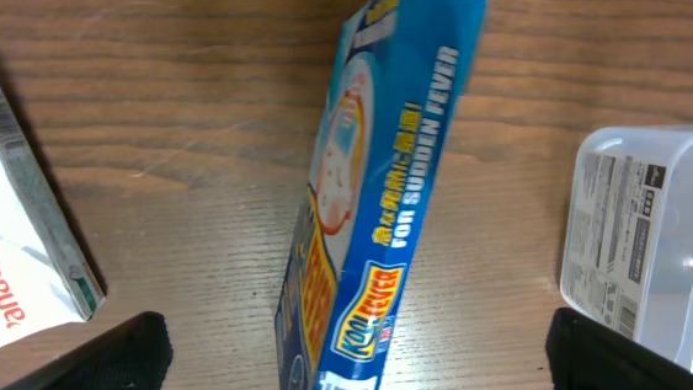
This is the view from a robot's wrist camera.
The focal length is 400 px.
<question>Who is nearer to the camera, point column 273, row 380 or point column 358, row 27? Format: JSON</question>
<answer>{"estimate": "point column 358, row 27"}</answer>
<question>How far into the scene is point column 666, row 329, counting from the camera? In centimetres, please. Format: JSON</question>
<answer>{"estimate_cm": 17.0}</answer>
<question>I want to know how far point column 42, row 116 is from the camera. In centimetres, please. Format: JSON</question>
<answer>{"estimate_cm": 19.3}</answer>
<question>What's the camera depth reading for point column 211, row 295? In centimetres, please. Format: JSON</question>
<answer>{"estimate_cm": 22.7}</answer>
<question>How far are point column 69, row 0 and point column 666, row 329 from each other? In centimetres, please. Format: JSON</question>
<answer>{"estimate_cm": 30.5}</answer>
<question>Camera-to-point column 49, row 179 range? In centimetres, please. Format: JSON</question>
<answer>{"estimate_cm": 20.0}</answer>
